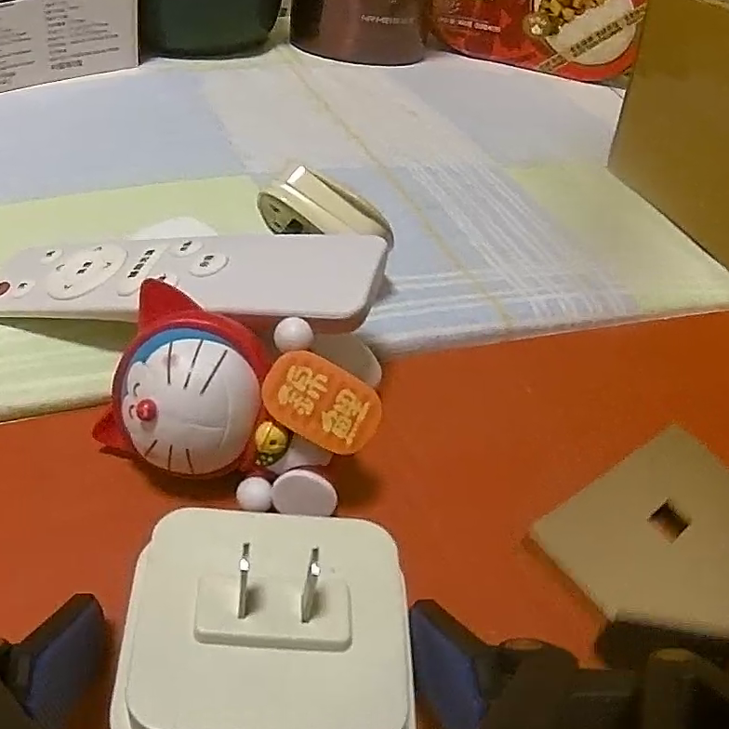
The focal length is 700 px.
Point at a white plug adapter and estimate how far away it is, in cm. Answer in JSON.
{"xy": [261, 673], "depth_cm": 12.2}
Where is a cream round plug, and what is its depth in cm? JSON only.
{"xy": [315, 204], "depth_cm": 23.3}
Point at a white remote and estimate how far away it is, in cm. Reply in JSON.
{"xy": [185, 278], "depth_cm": 20.4}
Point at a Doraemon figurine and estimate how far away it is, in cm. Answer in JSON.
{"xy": [218, 413], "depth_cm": 17.4}
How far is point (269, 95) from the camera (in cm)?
40.6
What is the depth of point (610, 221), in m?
0.32
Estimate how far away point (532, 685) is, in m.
0.09
